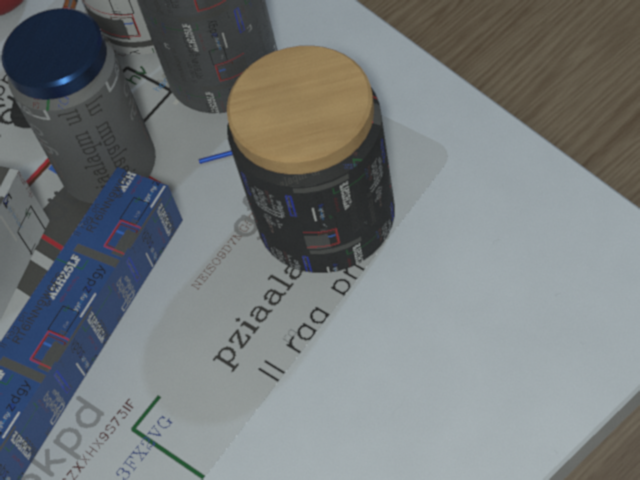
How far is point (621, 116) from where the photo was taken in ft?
6.02

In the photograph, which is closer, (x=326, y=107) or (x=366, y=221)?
(x=326, y=107)

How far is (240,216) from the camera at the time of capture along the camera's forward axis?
0.79 metres

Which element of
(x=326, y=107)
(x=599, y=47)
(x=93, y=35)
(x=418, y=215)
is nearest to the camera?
(x=326, y=107)

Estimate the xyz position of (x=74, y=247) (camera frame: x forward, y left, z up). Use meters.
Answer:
(0.745, 0.150, -0.005)

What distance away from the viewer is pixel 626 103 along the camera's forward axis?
1.85 m

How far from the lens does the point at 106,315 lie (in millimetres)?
744

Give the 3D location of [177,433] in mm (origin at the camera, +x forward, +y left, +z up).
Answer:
(718, 84, -114)

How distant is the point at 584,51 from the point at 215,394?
4.367 ft

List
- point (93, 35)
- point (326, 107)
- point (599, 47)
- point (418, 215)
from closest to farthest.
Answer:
point (326, 107), point (93, 35), point (418, 215), point (599, 47)

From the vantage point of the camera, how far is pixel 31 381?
0.70 metres

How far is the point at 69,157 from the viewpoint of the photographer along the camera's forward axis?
0.76 m

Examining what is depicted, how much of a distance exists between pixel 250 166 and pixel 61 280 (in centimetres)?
14.3

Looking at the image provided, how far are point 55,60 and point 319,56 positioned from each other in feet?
0.51

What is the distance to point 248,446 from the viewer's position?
2.323 feet

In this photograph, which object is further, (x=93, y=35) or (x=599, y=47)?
(x=599, y=47)

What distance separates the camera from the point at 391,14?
2.00 meters

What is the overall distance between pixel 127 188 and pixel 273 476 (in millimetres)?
203

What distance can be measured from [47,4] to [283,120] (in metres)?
0.32

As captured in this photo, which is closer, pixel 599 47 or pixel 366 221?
pixel 366 221

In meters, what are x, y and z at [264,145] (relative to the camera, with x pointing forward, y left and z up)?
(0.666, 0.030, 0.052)

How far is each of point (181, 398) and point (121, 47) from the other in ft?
0.90

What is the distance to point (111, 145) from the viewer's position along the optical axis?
761mm
